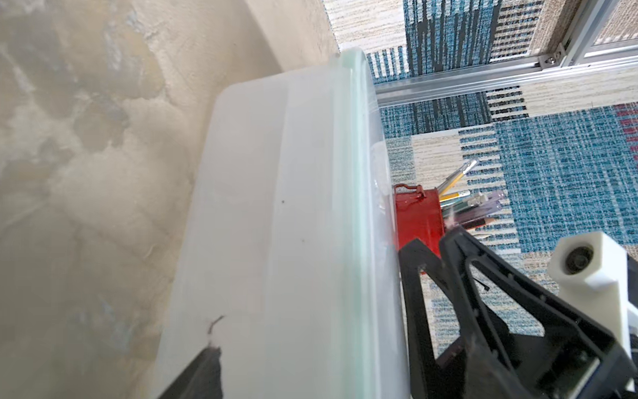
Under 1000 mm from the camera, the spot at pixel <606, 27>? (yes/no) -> Yes
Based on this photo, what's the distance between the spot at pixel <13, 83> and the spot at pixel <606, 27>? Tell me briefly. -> About 710 mm, straight-line.
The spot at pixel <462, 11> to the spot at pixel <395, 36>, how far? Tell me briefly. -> Close to 102 mm.
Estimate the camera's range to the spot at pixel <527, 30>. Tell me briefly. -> Estimated at 505 mm.
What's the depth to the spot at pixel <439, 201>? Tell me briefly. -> 370 mm, roughly.
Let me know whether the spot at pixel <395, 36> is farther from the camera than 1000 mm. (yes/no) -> No
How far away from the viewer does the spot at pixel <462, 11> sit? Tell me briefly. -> Approximately 473 mm.
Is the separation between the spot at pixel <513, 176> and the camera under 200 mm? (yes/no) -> No
